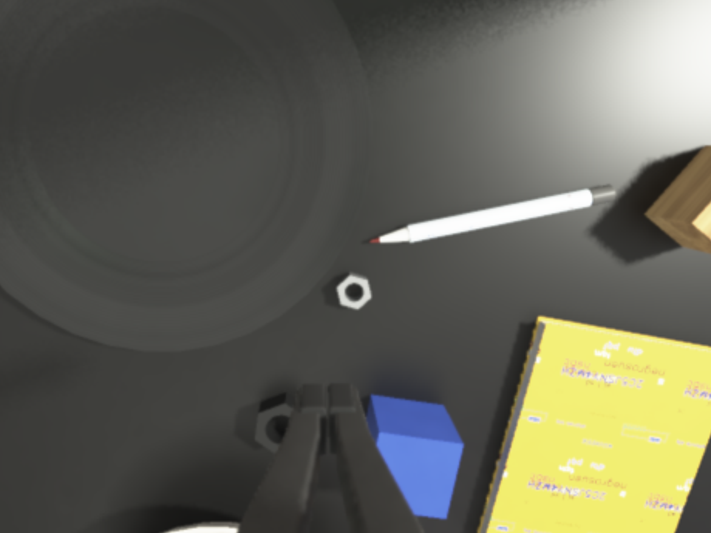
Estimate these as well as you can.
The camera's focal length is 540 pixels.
Question: Measure the straight-line distance from the book at pixel (598, 458) to the nut at pixel (360, 297). Use a full sentence.
Answer: The Euclidean distance from the book at pixel (598, 458) to the nut at pixel (360, 297) measures 192 millimetres.

Question: Measure the straight-line distance from the block at pixel (418, 450) to the pen at pixel (501, 215). Use a full sentence.
Answer: The Euclidean distance from the block at pixel (418, 450) to the pen at pixel (501, 215) measures 148 millimetres.

Question: Measure the straight-line distance from the surface at (119, 264) to the surface at (345, 286). Use a full sentence.
Answer: The Euclidean distance from the surface at (119, 264) to the surface at (345, 286) measures 140 millimetres.

Question: Measure the straight-line distance from the surface at (254, 476) to the surface at (16, 436). Use a full sentence.
Answer: The Euclidean distance from the surface at (254, 476) to the surface at (16, 436) measures 162 millimetres.

Question: Measure the straight-line distance from the surface at (600, 220) to the surface at (679, 297). Use a full sentence.
Answer: The Euclidean distance from the surface at (600, 220) to the surface at (679, 297) measures 76 millimetres.

